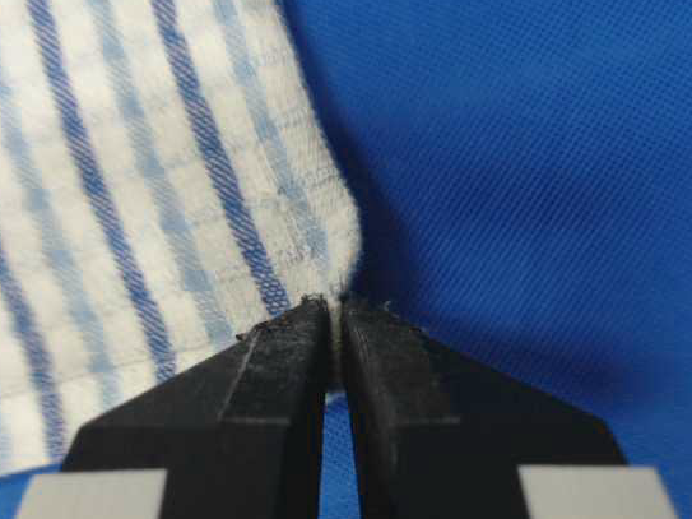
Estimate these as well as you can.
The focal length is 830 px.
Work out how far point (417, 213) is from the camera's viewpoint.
186 mm
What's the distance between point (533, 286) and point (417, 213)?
30 mm
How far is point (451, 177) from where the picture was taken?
185 mm
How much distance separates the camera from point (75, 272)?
182 mm
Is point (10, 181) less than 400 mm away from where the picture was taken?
Yes
